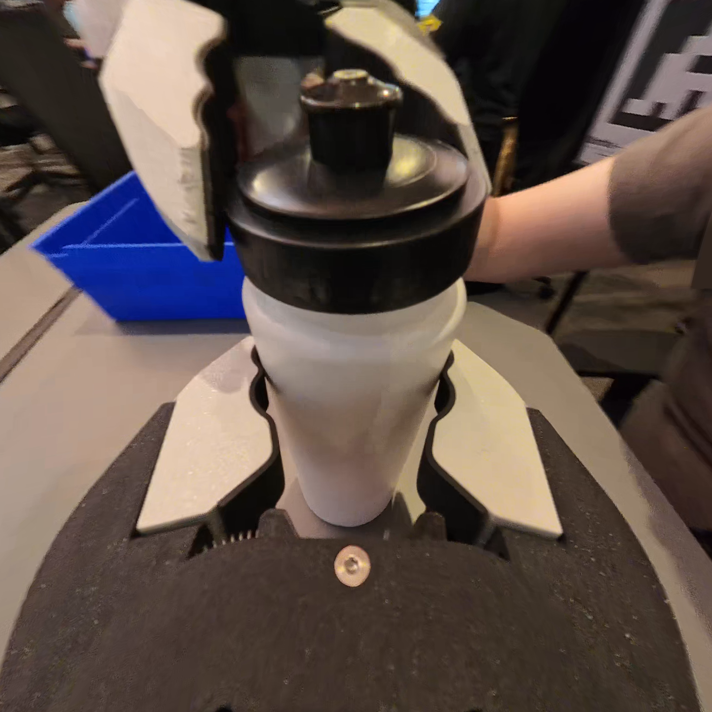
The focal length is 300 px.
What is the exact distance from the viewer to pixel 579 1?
2.087ft

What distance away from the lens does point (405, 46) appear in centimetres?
10.0

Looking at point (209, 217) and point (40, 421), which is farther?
point (40, 421)

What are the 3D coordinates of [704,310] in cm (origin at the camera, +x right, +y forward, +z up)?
(31.2, 26.7, 4.0)

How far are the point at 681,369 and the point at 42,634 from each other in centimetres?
45.1

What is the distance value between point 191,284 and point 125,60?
0.881ft

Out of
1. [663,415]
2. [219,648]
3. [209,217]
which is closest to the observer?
[219,648]

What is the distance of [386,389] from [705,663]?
10.09 inches

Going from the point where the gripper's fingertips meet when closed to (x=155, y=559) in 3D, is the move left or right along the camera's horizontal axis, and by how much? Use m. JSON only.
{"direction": "left", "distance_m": 0.035}

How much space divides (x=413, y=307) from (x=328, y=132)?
4.1 cm

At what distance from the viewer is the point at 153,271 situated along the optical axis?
0.300 meters

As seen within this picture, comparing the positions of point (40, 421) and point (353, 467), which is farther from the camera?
point (40, 421)

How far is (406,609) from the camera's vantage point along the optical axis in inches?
1.76

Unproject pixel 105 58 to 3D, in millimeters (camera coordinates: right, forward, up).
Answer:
(-62, 74, 74)

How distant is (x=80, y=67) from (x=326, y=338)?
1659mm

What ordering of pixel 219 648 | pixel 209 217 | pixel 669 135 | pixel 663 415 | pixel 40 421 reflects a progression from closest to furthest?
pixel 219 648
pixel 209 217
pixel 669 135
pixel 40 421
pixel 663 415

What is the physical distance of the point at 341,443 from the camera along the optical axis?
0.109 m

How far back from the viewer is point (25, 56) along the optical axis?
2.775 ft

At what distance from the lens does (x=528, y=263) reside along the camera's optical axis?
0.322m

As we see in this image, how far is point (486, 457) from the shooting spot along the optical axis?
0.073m

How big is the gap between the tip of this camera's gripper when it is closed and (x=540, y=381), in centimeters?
24.0

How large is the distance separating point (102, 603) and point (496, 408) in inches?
3.73

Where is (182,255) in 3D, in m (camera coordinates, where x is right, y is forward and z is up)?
(-0.166, 0.285, 0.096)

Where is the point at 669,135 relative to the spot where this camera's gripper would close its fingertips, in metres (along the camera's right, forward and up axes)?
(0.242, 0.085, 0.162)

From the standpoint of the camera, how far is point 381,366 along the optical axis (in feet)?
0.260

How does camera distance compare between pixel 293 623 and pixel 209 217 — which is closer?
pixel 293 623

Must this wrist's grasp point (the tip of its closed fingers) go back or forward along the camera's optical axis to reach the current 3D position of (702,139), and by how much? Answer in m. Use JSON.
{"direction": "forward", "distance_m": 0.069}
